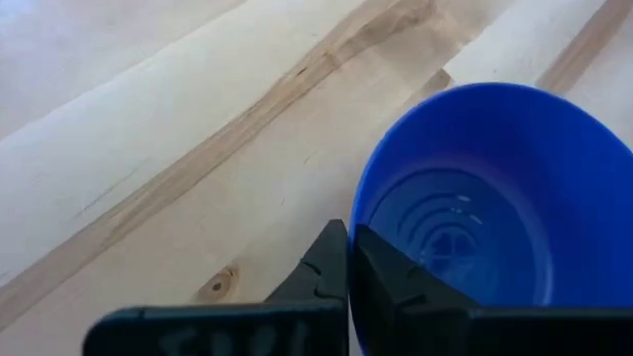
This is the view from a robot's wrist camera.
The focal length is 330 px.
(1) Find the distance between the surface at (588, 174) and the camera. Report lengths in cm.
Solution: 12.3 cm
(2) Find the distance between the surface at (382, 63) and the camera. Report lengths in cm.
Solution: 16.8 cm
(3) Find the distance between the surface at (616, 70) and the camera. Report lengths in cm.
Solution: 21.2 cm
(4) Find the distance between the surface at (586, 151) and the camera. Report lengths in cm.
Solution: 12.1 cm
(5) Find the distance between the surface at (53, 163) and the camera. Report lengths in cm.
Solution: 12.1 cm
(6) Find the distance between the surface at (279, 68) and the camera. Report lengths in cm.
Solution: 15.3 cm
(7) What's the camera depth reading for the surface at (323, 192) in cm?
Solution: 14.2 cm
